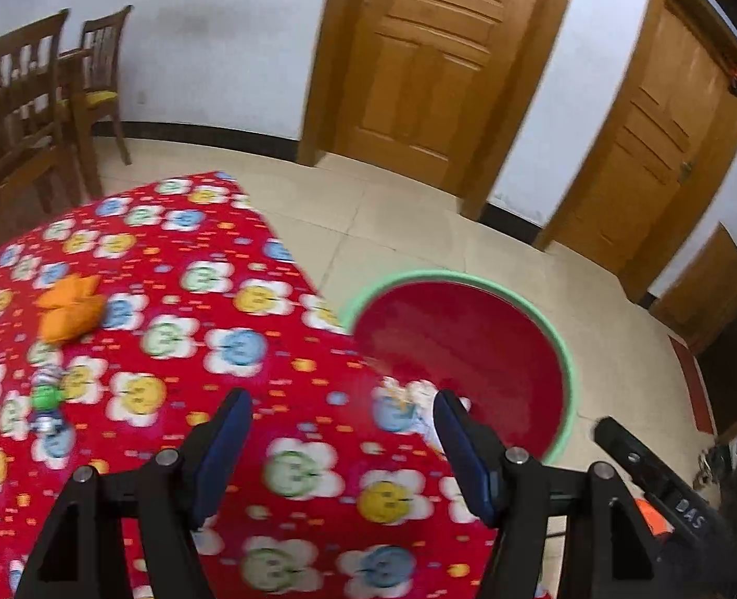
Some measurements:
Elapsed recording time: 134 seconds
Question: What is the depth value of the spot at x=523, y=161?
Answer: 129.3 cm

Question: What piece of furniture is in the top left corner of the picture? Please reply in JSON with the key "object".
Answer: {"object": "wooden chair"}

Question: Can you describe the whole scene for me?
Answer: A table draped in a red cloth with smiley-faced flowers stands in a room with a pale tiled floor, and an orange item and a small bottle-like item lie on it. Next to it is a round red surface with a light green rim, and dark gripper fingers reach in from the bottom. Wooden doors, white walls and wooden chairs are in the background.

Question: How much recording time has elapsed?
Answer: The elapsed recording time is 134 seconds.

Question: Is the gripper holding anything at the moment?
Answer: Nothing visible in its grip

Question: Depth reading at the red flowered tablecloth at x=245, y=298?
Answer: 22.0 cm

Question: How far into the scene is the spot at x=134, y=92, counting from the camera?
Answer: 126.9 cm

